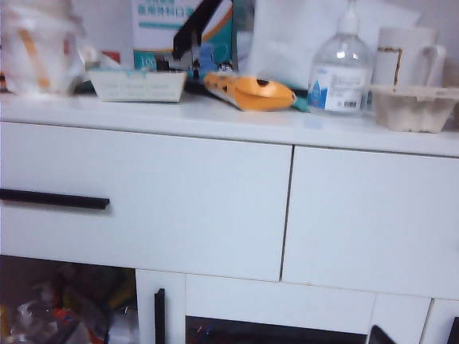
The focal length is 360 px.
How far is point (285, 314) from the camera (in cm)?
49.9
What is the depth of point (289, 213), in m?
0.45
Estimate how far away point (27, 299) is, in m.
0.80
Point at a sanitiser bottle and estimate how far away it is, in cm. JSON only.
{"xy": [343, 65], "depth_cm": 47.5}
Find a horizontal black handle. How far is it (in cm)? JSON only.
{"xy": [13, 195], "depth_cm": 45.4}
